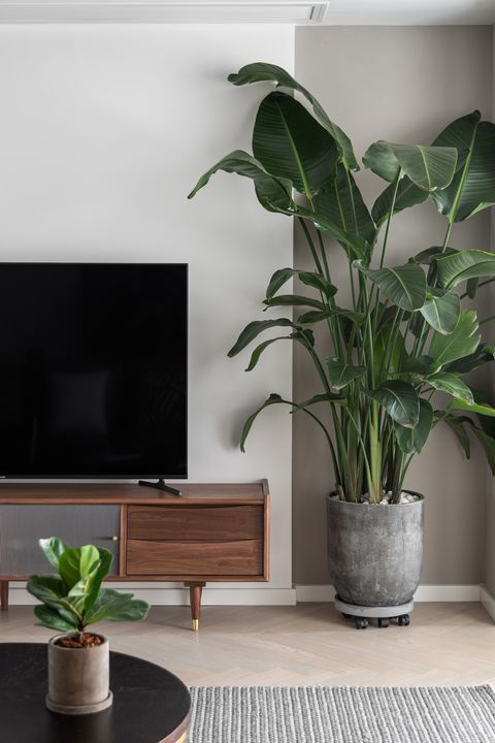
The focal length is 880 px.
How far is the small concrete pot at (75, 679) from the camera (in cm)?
181.6
